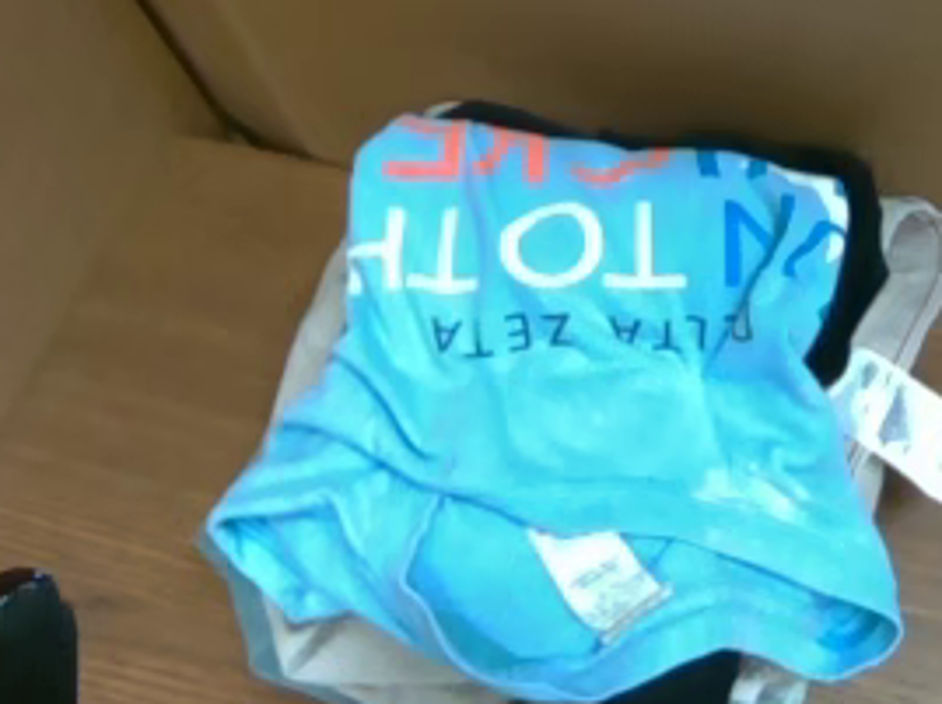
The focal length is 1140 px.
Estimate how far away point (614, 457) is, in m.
0.397
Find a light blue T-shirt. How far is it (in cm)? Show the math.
Location: (569, 390)
Edge pixels: (539, 697), (606, 144)
Apparent span = √((606 − 539)² + (697 − 144)²) = 557 px
Physical span ≈ 20.0 cm
Distance from the camera = focal length × physical span ÷ apparent span = 1140 × 20.0 ÷ 557 = 40.9 cm
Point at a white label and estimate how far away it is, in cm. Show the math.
Location: (607, 586)
Edge pixels: (565, 537), (636, 619)
Apparent span = √((636 − 565)² + (619 − 537)²) = 108 px
Physical span ≈ 3.5 cm
Distance from the camera = focal length × physical span ÷ apparent span = 1140 × 3.5 ÷ 108 = 36.9 cm
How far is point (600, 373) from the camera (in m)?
0.414
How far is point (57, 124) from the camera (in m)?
0.583
